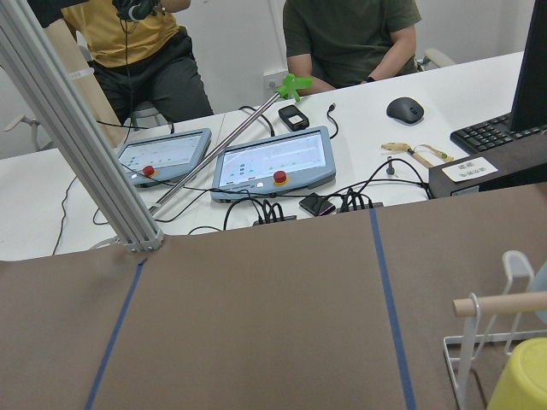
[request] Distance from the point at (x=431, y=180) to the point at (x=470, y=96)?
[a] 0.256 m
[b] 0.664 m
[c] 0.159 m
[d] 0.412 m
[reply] [d]
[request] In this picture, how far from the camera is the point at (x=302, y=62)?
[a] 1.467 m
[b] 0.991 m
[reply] [a]
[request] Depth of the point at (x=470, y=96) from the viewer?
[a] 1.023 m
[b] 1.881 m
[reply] [a]
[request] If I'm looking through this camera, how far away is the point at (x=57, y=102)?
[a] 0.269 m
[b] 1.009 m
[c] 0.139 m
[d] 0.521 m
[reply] [d]
